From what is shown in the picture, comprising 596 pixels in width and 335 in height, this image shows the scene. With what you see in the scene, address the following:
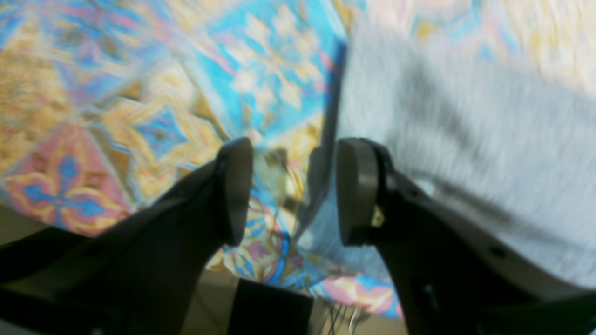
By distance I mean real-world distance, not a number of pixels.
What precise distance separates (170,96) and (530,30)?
0.753 ft

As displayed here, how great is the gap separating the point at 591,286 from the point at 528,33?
169mm

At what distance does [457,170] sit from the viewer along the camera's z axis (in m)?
0.162

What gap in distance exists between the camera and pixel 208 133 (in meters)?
0.170

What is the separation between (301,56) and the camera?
0.161m

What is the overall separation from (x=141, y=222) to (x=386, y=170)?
2.86 inches

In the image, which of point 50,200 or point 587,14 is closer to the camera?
point 587,14

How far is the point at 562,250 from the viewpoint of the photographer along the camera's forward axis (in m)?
0.162

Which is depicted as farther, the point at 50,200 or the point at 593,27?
the point at 50,200

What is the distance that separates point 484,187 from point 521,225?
35mm

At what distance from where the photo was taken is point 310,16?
15.8 centimetres

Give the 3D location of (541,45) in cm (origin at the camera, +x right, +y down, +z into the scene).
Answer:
(14.4, -7.5, 15.0)

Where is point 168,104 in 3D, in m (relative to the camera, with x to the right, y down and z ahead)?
(-0.091, -0.044, 0.170)

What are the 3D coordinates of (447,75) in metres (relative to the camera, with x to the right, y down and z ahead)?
(0.089, -0.058, 0.156)

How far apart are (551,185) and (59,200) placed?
0.343 meters

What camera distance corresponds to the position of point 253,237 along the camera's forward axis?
176mm

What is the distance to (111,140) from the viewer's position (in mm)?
177

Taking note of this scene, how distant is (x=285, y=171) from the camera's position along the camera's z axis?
169 mm

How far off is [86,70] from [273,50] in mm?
132

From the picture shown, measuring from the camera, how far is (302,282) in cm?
17.7
